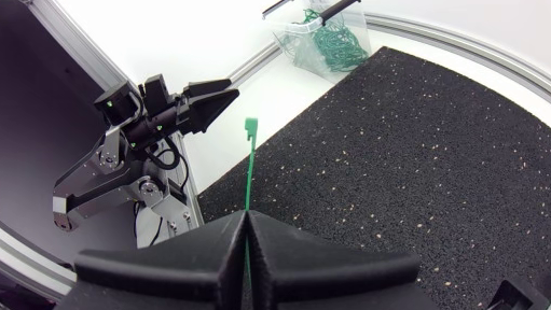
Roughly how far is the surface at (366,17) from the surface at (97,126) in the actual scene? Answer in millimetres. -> approx. 2690 millimetres
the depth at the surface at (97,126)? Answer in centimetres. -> approx. 215.3 centimetres
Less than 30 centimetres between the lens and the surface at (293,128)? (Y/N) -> N
